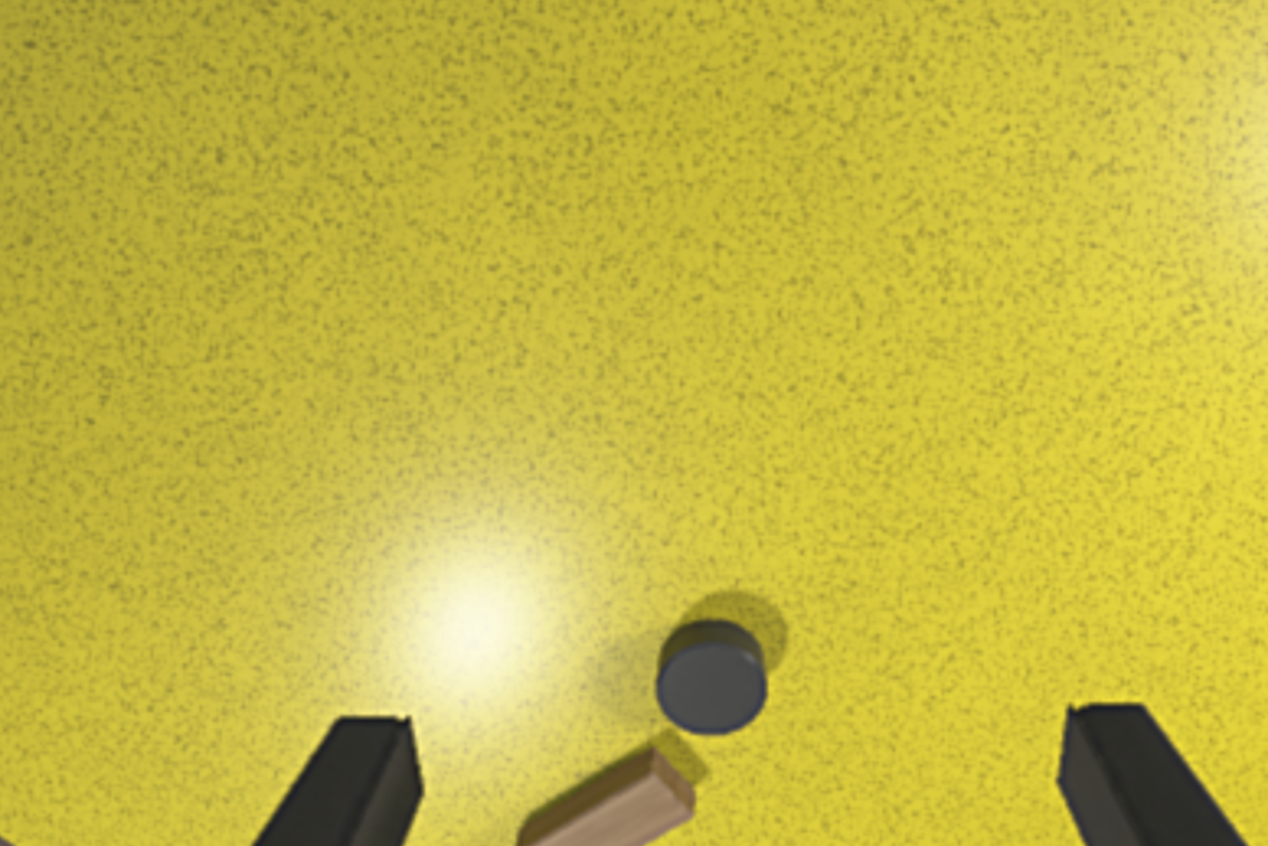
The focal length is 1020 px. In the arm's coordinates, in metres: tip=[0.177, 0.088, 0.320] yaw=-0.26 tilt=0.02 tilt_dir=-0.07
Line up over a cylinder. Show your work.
Cylinder: at (710, 677)
Where the gripper would land: (715, 304)
Error right in the picture ≈ -0.005 m
Error up in the picture ≈ -0.138 m
Picture right, in the arm's axes = (cos(yaw), sin(yaw)) = (cos(-0.26), sin(-0.26)) = (0.966, -0.257)
Picture up, in the arm's axes = (-sin(yaw), cos(yaw)) = (0.257, 0.966)
Move = error right × picture right + error up × picture up = -0.005 × (0.966, -0.257) + (-0.138) × (0.257, 0.966) = (-0.040, -0.132) m
Goal = tip + move = (0.177, 0.088) + (-0.040, -0.132) = (0.137, -0.044) m
Length of the move = √((-0.040)² + (-0.132)²) = 0.138 m
Lined up before the move (within 0.02 m)? 0.138 ≥ 0.02, so no
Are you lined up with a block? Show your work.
Block: at (606, 821)
Where the gripper would land: (715, 304)
Error right in the picture ≈ -0.050 m
Error up in the picture ≈ -0.208 m
Picture right, in the arm's axes = (cos(yaw), sin(yaw)) = (cos(-0.26), sin(-0.26)) = (0.966, -0.257)
Picture up, in the arm's axes = (-sin(yaw), cos(yaw)) = (0.257, 0.966)
Move = error right × picture right + error up × picture up = -0.050 × (0.966, -0.257) + (-0.208) × (0.257, 0.966) = (-0.102, -0.188) m
Goal = tip + move = (0.177, 0.088) + (-0.102, -0.188) = (0.075, -0.100) m
Length of the move = √((-0.102)² + (-0.188)²) = 0.214 m
Lined up (within 0.02 m)? 0.214 ≥ 0.02, so no
